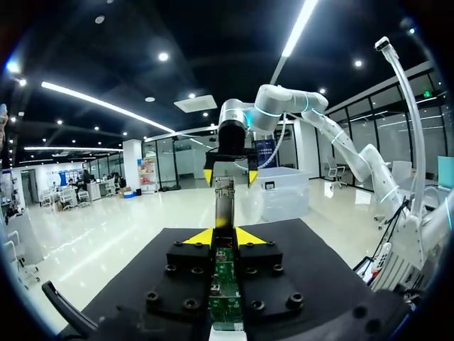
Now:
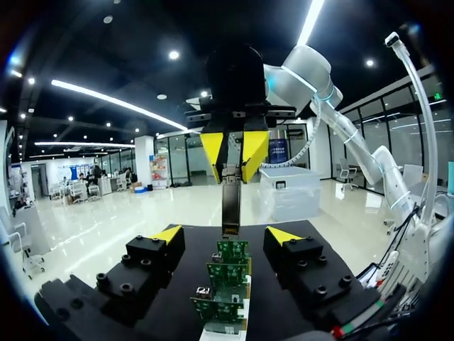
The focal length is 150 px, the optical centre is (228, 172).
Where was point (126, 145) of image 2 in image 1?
[114, 150]
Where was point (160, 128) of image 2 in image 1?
[148, 131]
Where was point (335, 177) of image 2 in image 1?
[323, 176]
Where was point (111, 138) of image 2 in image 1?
[100, 143]
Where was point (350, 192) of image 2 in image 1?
[339, 190]
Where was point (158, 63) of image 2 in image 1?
[148, 65]
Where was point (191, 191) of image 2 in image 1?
[180, 195]
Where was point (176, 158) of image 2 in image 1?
[164, 161]
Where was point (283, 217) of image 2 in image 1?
[273, 216]
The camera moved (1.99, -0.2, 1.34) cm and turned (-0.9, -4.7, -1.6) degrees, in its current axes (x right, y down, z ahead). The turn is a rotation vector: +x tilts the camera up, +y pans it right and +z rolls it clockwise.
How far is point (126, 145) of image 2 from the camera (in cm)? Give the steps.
In image 1: (114, 150)
Lens distortion: too large to triangulate
Depth ≈ 551.0 cm
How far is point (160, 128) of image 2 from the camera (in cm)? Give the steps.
In image 1: (148, 131)
Lens distortion: too large to triangulate
Depth ≈ 533.2 cm
